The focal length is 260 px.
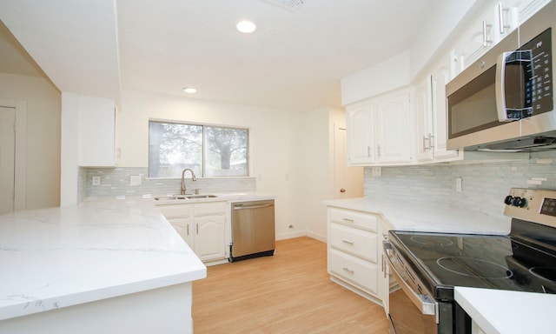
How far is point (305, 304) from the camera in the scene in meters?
2.31

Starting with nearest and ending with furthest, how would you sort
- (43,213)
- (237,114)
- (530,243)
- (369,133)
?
(530,243) < (43,213) < (369,133) < (237,114)

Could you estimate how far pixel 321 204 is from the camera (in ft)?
14.6

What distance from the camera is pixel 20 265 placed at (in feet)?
3.06

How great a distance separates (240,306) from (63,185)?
2.01m

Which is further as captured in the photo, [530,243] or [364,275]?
[364,275]

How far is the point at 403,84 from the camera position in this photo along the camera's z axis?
2.42 m

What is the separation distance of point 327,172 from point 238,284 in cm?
228

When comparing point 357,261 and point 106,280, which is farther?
point 357,261

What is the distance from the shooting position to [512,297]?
754mm

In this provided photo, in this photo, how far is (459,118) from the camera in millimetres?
1374

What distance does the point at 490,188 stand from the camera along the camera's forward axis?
176cm

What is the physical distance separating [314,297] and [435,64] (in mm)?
2184

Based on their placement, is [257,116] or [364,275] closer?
[364,275]

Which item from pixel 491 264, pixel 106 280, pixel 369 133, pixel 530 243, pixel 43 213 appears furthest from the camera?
pixel 369 133

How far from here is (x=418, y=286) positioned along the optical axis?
1016 millimetres

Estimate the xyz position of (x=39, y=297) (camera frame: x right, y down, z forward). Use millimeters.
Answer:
(-648, 353, 708)

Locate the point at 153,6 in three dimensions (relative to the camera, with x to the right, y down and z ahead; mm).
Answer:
(-828, -1065, 1730)

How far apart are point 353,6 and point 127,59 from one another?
2111mm

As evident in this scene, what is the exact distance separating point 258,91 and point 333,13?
187 cm

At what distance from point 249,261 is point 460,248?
2688mm

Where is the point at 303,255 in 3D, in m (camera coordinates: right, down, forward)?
(0.36, 1.24, 3.67)

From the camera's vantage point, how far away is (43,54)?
1.63m
